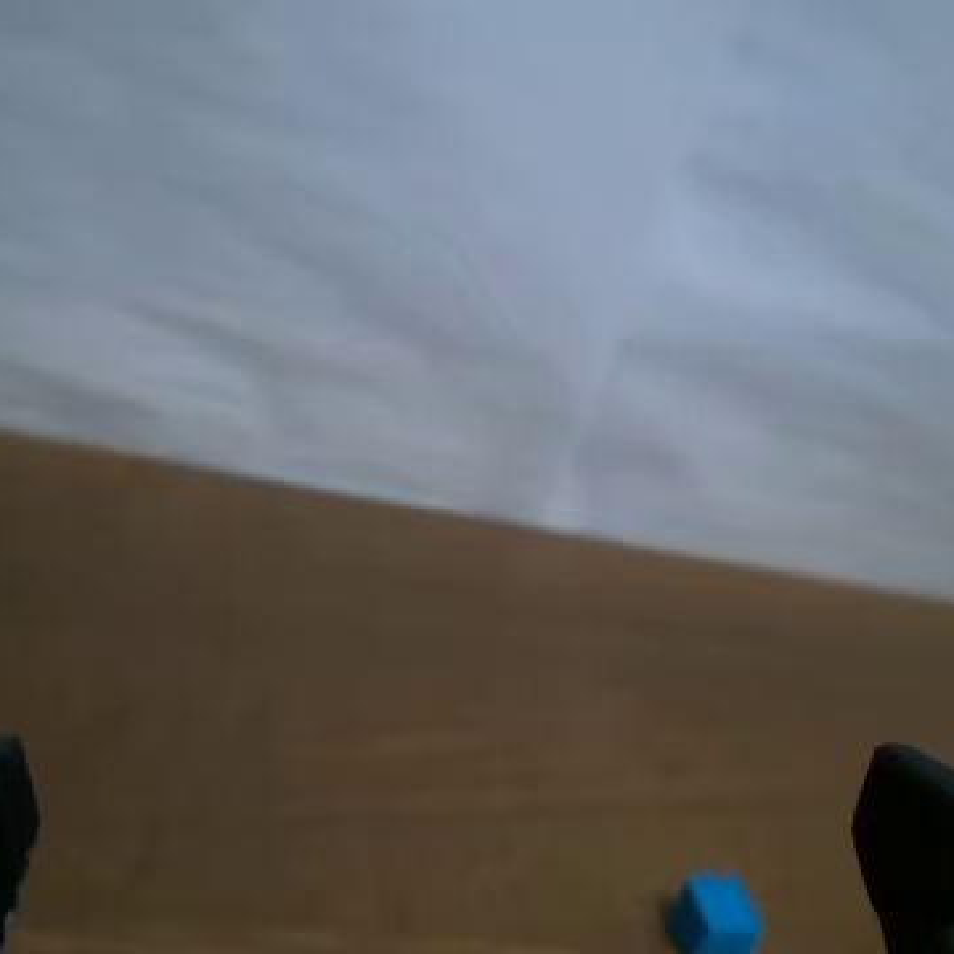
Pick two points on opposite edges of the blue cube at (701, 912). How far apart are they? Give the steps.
True size ≈ 3.6 cm
Opposite edges: (671, 912), (756, 912)
Apparent size = 756 - 671 = 85 px
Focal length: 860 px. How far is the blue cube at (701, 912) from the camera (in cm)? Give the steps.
Depth = focal length * true size / apparent size = 860 * 3.6 / 85 = 36.4 cm
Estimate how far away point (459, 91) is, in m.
0.56
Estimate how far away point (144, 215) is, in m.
0.58
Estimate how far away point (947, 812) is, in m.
0.08
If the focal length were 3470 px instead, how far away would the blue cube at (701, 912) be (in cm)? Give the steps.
Depth = focal length * true size / apparent size = 3470 * 3.6 / 85 = 147.0 cm
